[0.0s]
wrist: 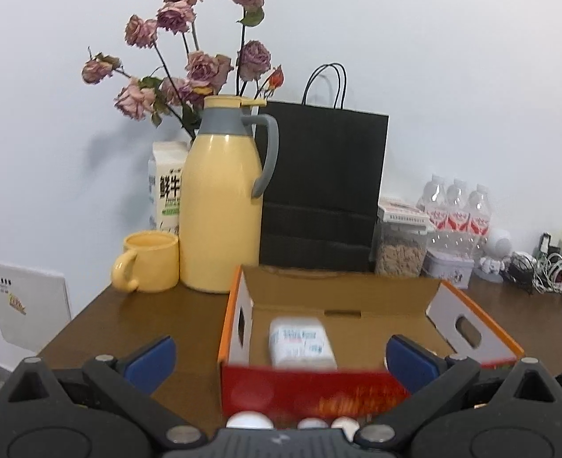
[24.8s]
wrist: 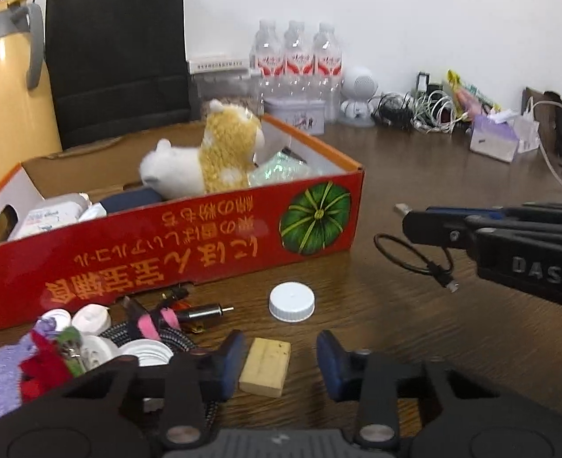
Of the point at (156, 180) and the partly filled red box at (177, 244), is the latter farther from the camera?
no
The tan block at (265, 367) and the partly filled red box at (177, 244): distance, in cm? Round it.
10
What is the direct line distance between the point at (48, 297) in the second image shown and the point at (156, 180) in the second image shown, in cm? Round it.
16
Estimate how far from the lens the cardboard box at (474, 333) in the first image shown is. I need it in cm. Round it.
38
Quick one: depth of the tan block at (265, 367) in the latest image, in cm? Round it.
16
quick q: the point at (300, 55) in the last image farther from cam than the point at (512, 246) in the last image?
yes
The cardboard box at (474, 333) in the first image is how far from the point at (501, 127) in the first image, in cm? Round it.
58
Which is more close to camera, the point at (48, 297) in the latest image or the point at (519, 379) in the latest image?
point at (519, 379) in the latest image
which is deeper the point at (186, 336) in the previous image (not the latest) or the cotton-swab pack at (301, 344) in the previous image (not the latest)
point at (186, 336) in the previous image (not the latest)
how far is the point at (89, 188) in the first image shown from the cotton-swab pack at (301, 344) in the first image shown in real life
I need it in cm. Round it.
71
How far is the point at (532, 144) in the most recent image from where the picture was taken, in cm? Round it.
66
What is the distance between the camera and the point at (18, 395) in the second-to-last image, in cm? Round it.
6
